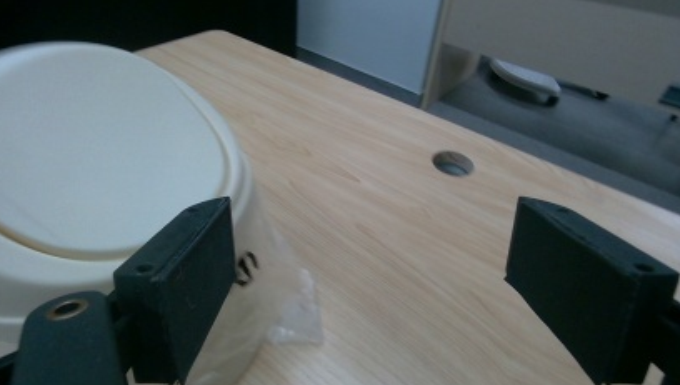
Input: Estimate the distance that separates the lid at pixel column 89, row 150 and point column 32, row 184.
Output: Point column 32, row 184 lies at a distance from the lid at pixel column 89, row 150 of about 2.2 cm.
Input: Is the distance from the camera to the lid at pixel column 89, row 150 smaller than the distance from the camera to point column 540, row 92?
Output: Yes
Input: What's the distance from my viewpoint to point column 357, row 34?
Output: In camera coordinates, point column 357, row 34 has a depth of 165.2 cm.
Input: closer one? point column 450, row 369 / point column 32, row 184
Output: From the camera's viewpoint, the closer of point column 450, row 369 and point column 32, row 184 is point column 32, row 184.
